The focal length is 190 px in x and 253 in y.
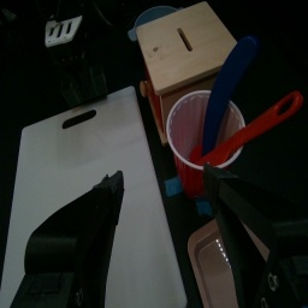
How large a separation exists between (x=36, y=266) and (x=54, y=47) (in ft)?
1.043

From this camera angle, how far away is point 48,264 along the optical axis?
0.061 meters

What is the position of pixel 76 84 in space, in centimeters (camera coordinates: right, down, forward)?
(-15.3, -10.3, 37.1)

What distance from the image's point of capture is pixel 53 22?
1.047ft

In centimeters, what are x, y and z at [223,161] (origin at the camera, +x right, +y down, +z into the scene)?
(8.3, 0.6, 22.5)

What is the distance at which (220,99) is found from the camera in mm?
239

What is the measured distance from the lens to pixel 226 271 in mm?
258

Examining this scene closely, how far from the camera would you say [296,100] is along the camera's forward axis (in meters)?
0.178

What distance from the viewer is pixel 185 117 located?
0.930 ft

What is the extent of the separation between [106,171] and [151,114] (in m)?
0.138

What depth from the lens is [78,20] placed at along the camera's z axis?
0.313m

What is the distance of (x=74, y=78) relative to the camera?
0.360 m
